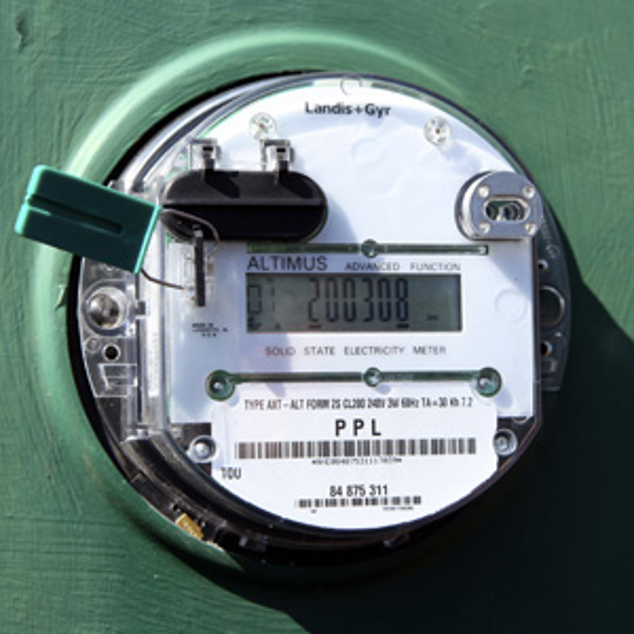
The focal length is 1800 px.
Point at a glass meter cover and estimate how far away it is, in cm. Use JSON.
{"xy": [324, 320], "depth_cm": 62.5}
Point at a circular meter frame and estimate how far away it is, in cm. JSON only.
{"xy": [193, 446], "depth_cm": 60.9}
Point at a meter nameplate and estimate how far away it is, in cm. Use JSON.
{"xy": [353, 451], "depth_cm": 61.9}
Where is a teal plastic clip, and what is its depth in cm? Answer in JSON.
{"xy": [87, 218], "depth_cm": 58.5}
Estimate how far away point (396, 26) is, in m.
0.67
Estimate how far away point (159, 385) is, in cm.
61.3
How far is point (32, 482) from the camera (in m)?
0.63
